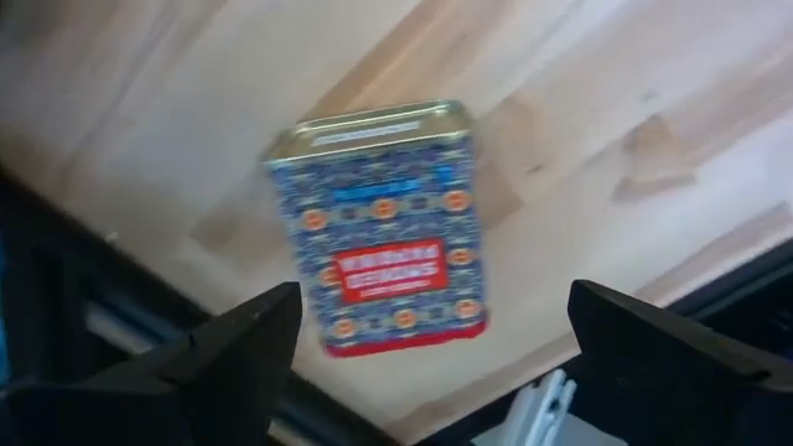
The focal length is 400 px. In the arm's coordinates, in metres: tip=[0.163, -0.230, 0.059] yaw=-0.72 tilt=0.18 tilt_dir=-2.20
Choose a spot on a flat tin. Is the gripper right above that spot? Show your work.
Flat tin: pixel (377, 229)
Going straight down, the gripper lands at: (431, 253)
Error right in the image ≈ -0.017 m
Error up in the image ≈ 0.009 m
Image right, in the arm's axes = (cos(yaw), sin(yaw)) = (cos(-0.72), sin(-0.72)) = (0.752, -0.659)
Image up, in the arm's axes = (-sin(yaw), cos(yaw)) = (0.659, 0.752)
Move = error right × image right + error up × image up = -0.017 × (0.752, -0.659) + 0.009 × (0.659, 0.752) = (-0.007, 0.018) m
Target = tip + move = (0.163, -0.230) + (-0.007, 0.018) = (0.156, -0.212) m
Distance to move = √((-0.007)² + 0.018²) = 0.019 m
Lined up (within 0.02 m)? 0.019 < 0.02, so yes
